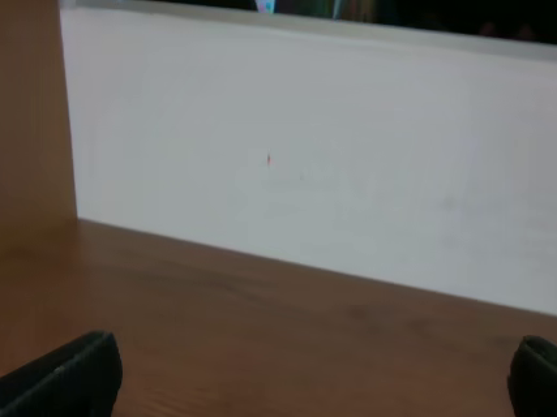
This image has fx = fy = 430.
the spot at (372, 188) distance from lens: 25.0 in
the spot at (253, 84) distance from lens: 24.9 in
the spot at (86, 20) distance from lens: 26.5 in
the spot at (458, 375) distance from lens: 19.1 in
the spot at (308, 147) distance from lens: 25.3 in
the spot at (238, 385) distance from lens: 18.0 in
